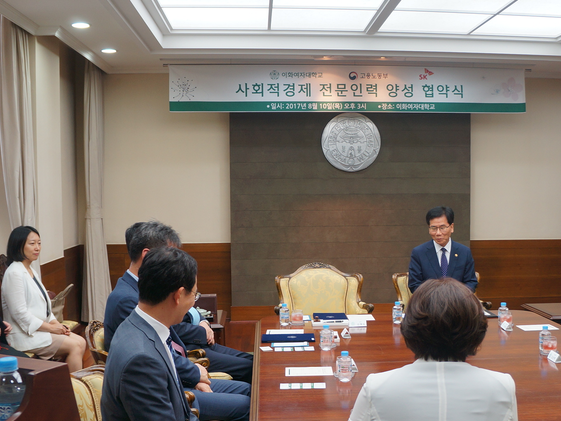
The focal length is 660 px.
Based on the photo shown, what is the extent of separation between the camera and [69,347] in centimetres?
502

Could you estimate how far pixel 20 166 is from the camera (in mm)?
5725

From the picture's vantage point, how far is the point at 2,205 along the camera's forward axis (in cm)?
596

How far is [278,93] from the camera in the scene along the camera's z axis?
23.3 ft

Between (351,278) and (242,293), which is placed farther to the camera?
(242,293)

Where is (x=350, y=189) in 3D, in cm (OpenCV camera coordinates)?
(81, -24, 754)

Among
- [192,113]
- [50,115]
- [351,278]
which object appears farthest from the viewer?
[192,113]

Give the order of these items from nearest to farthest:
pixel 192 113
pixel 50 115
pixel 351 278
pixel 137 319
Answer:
pixel 137 319, pixel 351 278, pixel 50 115, pixel 192 113

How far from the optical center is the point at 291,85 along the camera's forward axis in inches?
279

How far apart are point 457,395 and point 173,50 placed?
223 inches

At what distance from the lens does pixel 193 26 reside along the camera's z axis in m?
6.30

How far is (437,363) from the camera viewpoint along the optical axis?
1586 mm

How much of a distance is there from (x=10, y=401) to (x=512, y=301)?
7.30m

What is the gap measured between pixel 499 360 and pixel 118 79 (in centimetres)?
591

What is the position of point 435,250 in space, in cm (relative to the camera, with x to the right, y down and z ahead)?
(127, 33, 527)

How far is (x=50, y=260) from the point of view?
6249mm

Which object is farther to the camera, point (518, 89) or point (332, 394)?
point (518, 89)

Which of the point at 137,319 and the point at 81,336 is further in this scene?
the point at 81,336

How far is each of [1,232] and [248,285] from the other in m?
2.64

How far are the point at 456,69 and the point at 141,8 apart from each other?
3.33 metres

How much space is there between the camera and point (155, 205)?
7803mm

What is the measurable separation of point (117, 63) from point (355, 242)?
126 inches

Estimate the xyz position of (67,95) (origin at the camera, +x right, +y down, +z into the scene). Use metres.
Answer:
(-2.24, -1.21, 7.45)
